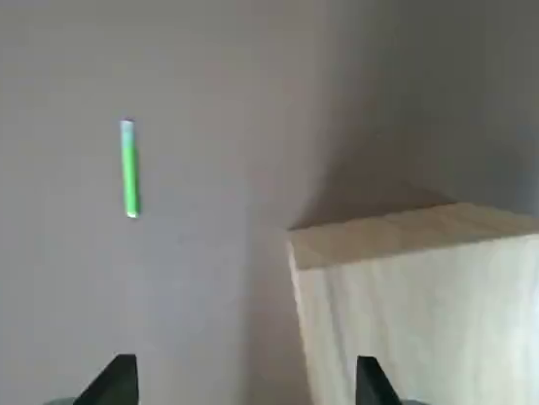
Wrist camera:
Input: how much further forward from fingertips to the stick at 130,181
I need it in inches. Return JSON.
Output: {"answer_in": 15.2}
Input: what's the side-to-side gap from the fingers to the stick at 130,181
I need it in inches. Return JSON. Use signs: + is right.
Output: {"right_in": -7.6}
